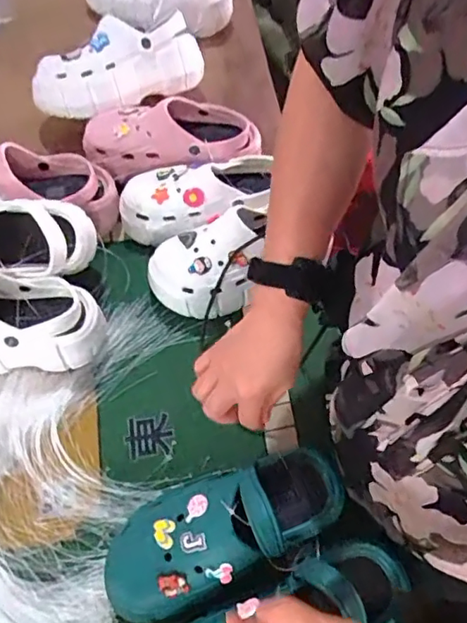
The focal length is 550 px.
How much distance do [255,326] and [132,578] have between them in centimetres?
27.4

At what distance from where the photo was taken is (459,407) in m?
0.283

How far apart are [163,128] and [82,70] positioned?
0.152 m

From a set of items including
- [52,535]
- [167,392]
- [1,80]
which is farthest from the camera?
[1,80]

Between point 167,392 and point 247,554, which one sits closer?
point 247,554

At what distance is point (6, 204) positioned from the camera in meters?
0.666

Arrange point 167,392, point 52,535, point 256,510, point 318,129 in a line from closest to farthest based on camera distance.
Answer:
point 318,129
point 256,510
point 52,535
point 167,392

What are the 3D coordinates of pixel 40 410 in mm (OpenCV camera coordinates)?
(-235, 125, 657)

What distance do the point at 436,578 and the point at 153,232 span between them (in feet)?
1.839

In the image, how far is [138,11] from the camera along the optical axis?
104.4 cm

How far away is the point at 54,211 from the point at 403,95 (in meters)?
0.493

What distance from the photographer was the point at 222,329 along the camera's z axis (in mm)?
735

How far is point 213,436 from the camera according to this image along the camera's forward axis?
2.137ft

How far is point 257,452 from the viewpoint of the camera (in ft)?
2.115

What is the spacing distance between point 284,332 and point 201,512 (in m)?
0.198

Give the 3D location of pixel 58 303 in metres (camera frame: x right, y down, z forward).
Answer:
(-0.219, -0.005, 0.690)

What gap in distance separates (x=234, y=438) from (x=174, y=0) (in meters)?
0.739

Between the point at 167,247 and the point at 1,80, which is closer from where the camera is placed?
the point at 167,247

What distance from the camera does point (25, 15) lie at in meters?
1.089

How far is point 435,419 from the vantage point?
0.300 m

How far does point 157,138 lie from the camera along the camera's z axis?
2.643 ft

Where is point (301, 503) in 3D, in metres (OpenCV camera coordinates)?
(0.073, 0.207, 0.559)

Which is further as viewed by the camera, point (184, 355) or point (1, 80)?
point (1, 80)
